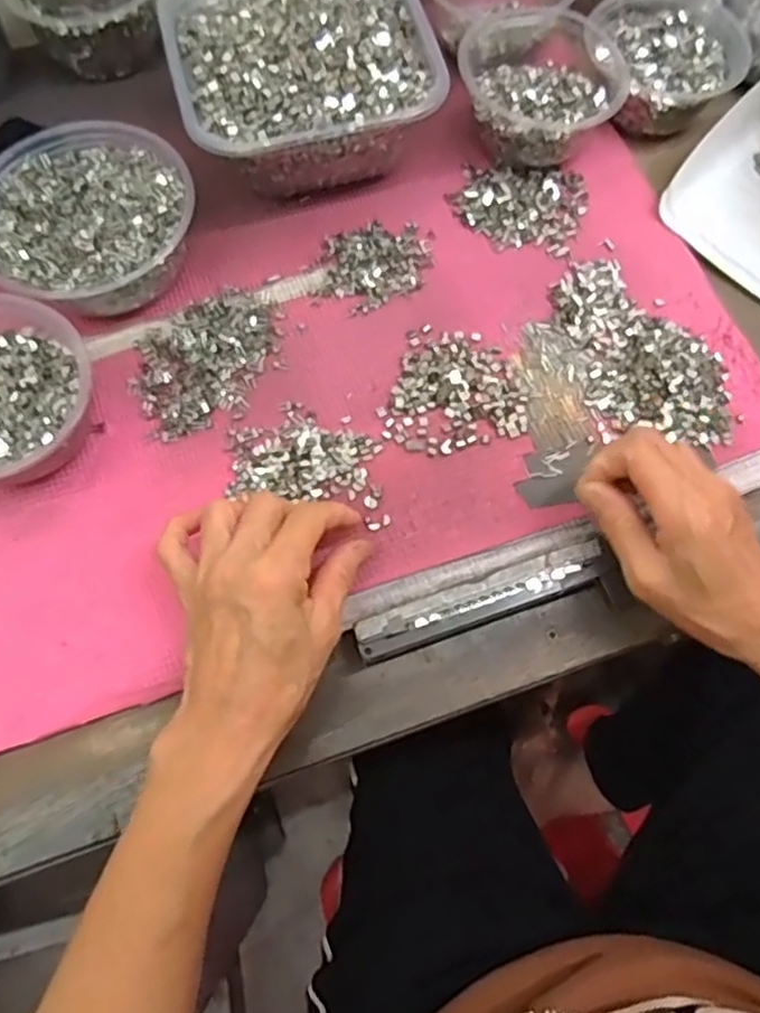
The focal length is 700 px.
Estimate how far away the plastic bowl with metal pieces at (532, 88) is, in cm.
51.1
